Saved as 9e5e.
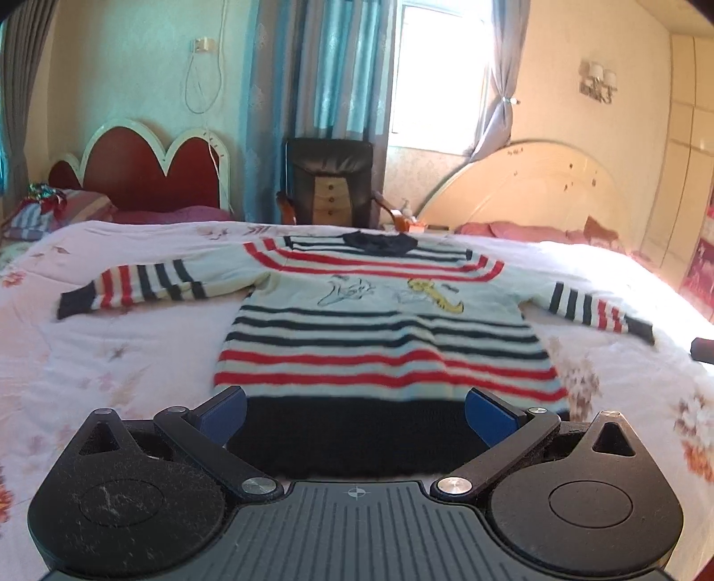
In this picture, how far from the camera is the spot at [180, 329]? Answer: 409 millimeters
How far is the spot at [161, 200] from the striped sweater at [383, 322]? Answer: 1837 millimeters
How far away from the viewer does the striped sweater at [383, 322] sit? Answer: 458 millimeters
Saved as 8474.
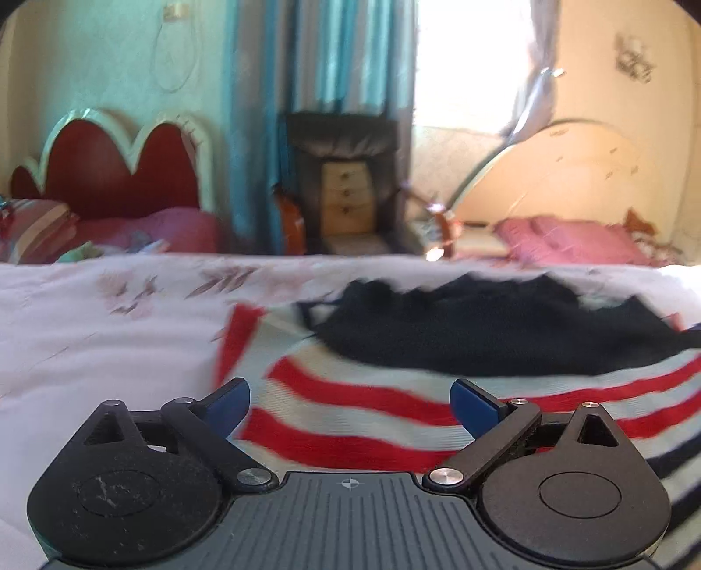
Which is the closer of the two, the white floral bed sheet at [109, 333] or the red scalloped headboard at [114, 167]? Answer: the white floral bed sheet
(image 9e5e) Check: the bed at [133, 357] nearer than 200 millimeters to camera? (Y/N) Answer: N
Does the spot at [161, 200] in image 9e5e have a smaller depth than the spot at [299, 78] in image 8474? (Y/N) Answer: N
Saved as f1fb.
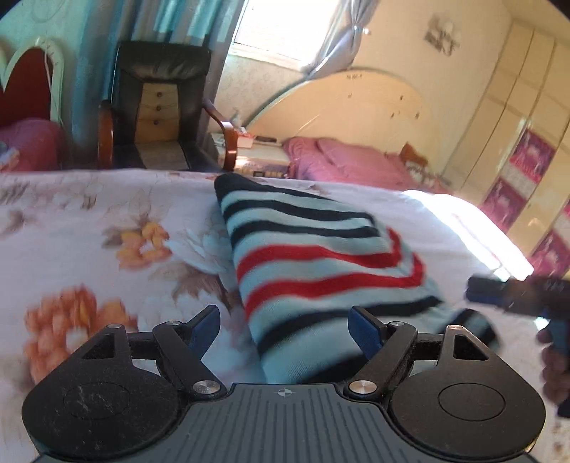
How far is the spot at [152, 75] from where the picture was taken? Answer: 875 millimeters
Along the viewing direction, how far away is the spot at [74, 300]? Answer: 169 millimeters
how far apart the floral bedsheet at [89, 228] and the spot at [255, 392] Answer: 260 millimeters
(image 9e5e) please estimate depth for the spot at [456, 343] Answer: 434 millimeters
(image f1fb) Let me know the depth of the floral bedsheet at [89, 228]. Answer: 223 millimeters
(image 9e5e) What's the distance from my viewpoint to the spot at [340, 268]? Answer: 590 millimeters
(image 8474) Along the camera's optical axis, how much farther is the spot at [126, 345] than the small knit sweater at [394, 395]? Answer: 31 millimeters
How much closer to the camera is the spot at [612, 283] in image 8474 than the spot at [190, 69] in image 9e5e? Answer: 1018 millimeters
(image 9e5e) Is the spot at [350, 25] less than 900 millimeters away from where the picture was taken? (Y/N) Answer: N
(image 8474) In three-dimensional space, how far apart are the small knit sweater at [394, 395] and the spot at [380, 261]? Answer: 180 millimeters
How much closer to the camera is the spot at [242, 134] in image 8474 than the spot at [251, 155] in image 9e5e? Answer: 430 millimeters
